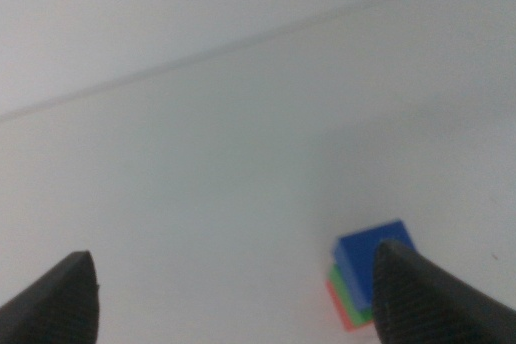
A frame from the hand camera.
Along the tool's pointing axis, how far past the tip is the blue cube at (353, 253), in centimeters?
18.3 centimeters ahead.
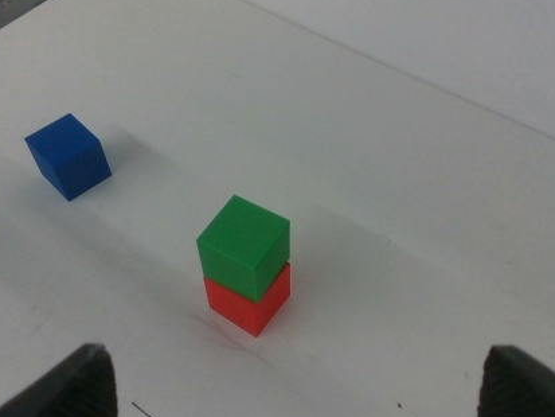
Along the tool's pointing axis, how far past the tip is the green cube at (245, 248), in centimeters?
29.8 centimeters ahead.
